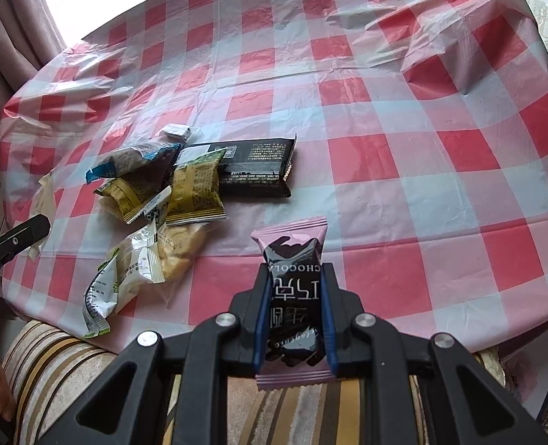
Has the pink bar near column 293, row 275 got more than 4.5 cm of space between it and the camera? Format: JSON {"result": true}
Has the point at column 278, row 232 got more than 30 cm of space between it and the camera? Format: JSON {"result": false}
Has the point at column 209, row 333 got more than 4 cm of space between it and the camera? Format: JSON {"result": true}
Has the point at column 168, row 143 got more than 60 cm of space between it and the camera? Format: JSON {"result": false}
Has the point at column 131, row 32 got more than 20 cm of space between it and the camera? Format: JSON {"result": true}
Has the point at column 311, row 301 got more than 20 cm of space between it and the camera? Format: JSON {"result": false}
